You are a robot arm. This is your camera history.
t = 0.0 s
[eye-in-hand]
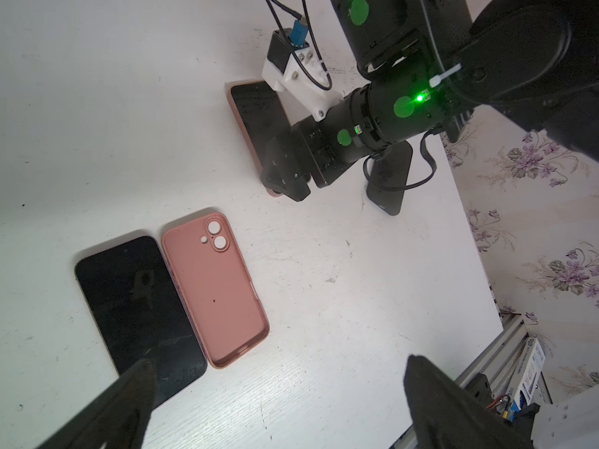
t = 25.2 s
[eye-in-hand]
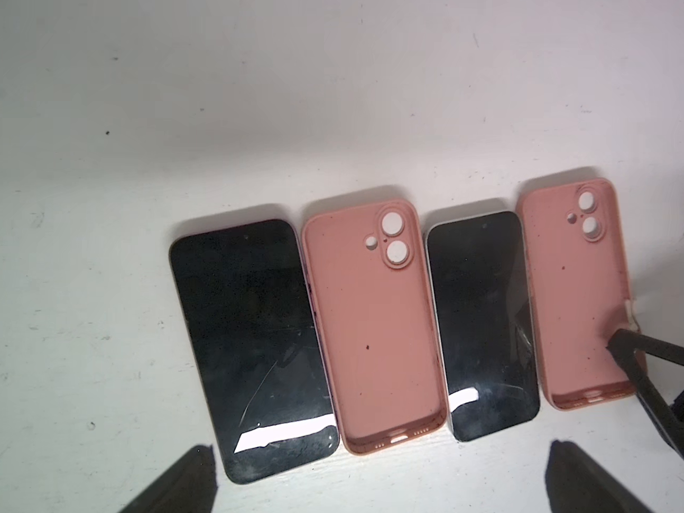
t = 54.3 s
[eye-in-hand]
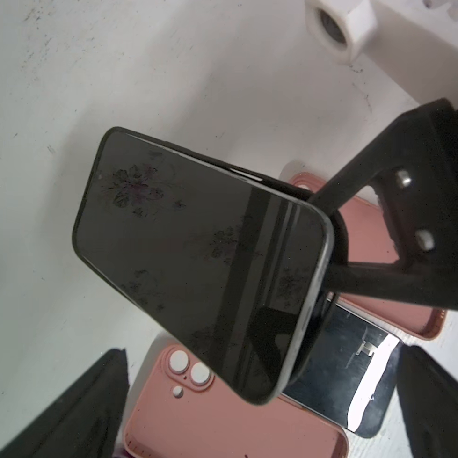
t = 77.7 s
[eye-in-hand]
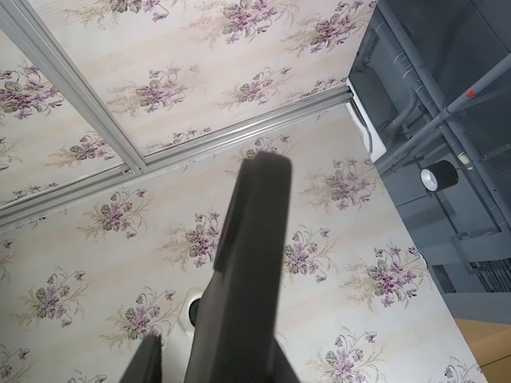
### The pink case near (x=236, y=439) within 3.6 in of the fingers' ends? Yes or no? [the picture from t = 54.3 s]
no

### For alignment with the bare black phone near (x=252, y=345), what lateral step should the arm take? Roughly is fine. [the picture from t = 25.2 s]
left 3 in

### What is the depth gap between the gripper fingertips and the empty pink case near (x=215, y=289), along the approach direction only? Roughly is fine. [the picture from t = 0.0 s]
7 in

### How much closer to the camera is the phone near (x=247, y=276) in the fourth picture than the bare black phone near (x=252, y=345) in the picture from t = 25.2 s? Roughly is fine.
6 in

